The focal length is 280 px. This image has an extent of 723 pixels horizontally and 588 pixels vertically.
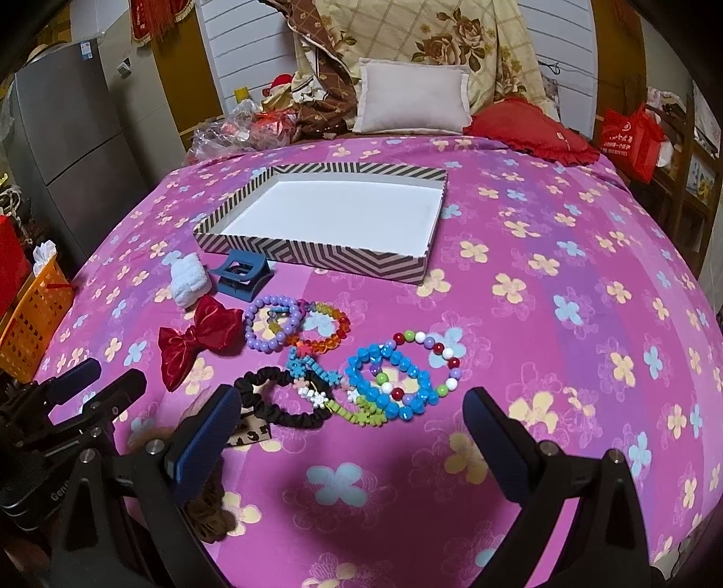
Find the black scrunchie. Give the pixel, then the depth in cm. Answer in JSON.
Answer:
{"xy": [280, 398], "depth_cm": 21.2}

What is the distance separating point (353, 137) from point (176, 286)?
2.658 feet

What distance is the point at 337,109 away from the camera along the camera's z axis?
771 mm

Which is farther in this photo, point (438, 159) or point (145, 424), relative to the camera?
point (438, 159)

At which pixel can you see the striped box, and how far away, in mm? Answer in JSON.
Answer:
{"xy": [316, 257], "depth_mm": 295}

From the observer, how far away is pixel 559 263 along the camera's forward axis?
0.26 m

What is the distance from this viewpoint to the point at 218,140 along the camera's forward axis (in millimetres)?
802

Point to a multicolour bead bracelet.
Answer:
(434,358)

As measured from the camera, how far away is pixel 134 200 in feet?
3.52

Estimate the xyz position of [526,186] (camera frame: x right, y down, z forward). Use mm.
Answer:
(325, -225, 394)

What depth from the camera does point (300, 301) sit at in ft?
0.89

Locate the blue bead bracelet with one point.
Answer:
(393, 385)

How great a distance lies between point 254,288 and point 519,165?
590mm

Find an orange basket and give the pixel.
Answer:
(32, 325)

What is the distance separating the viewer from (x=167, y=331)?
247mm

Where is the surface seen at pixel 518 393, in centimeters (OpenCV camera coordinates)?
(13.3, 6.6, 18.1)

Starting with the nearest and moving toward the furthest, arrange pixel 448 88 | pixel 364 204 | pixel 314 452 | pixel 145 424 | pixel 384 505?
pixel 384 505 < pixel 314 452 < pixel 145 424 < pixel 364 204 < pixel 448 88

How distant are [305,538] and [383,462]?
3.13 inches

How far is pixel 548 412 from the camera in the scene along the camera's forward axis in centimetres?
16.4

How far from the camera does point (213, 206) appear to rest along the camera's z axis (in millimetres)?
505

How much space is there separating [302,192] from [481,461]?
0.46m

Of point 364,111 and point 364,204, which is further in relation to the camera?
point 364,111
